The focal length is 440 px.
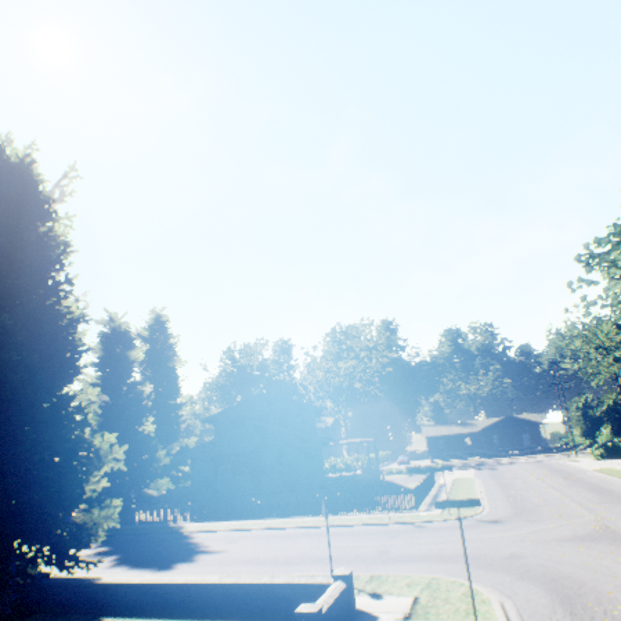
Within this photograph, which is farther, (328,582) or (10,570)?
(10,570)

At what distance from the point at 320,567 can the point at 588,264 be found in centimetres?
2259

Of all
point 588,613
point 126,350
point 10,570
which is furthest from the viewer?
point 126,350

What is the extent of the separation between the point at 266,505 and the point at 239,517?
6.72 feet

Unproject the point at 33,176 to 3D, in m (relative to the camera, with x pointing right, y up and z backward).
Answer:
(-9.72, 4.56, -15.97)

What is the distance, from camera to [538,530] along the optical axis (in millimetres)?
16807

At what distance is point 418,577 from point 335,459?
211 ft

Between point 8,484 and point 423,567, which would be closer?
point 8,484

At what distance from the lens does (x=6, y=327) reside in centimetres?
1315

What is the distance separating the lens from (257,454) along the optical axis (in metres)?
33.2

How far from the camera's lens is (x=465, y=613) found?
9251 millimetres

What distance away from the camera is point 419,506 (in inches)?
1014

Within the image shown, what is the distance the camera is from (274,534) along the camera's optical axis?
21.4 metres

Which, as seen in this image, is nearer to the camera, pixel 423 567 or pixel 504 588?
pixel 504 588

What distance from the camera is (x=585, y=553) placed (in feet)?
43.1

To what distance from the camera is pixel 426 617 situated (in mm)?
9216

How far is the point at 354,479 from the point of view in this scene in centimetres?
4213

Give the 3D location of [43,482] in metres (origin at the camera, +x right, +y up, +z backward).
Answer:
(-8.37, -5.44, -13.25)

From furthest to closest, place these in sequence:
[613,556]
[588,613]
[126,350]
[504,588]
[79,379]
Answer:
1. [126,350]
2. [79,379]
3. [613,556]
4. [504,588]
5. [588,613]

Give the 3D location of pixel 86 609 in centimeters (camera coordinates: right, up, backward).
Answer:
(-657, -879, -1200)

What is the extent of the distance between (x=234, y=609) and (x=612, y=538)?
12977 millimetres

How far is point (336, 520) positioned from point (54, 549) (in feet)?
47.1

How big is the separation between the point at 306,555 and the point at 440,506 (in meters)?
9.00
